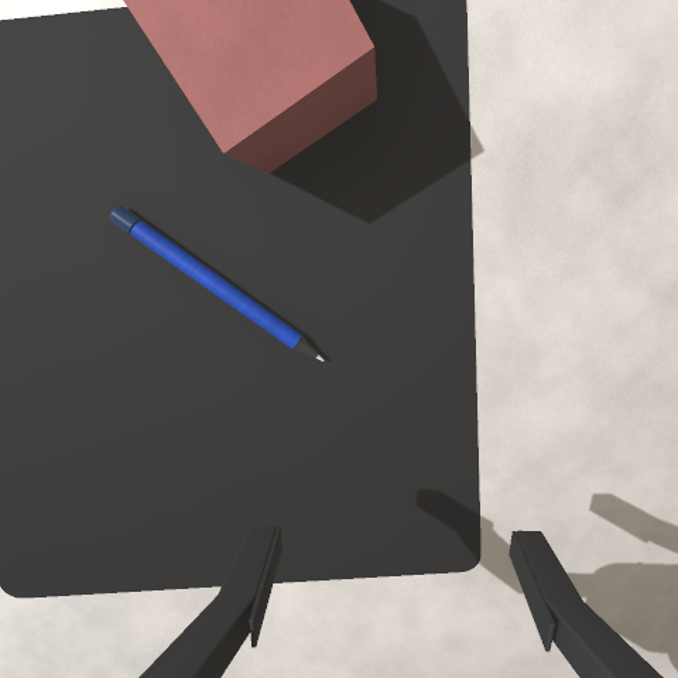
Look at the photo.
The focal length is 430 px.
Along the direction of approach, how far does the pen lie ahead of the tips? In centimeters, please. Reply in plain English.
Approx. 7.5 cm.
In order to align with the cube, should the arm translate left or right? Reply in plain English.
Left, no doubt.
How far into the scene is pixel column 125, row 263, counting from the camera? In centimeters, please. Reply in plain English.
Approximately 20.4 cm.
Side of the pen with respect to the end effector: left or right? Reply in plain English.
Hmm, left.
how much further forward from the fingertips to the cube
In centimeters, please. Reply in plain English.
2.9 cm ahead.
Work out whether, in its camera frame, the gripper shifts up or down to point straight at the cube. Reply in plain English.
Shift up.
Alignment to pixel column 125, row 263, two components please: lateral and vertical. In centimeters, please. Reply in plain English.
Move 12.7 cm to the left and 8.5 cm up.
